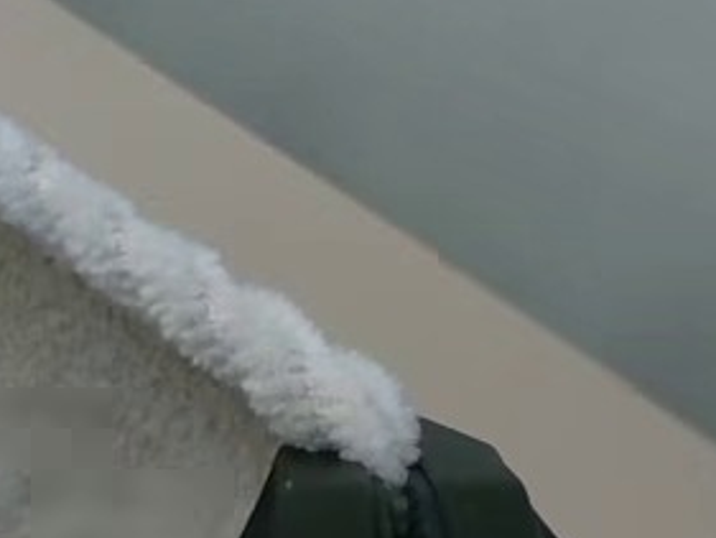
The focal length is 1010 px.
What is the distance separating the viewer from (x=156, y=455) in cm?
10.7

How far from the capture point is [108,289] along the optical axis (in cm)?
9.0

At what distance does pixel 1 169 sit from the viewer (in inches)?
3.70

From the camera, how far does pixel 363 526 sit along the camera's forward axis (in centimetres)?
7.2

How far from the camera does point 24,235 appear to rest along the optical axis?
9.7cm

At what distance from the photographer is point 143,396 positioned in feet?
0.337

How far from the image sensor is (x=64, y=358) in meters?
0.106

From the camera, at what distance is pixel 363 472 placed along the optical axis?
0.079m
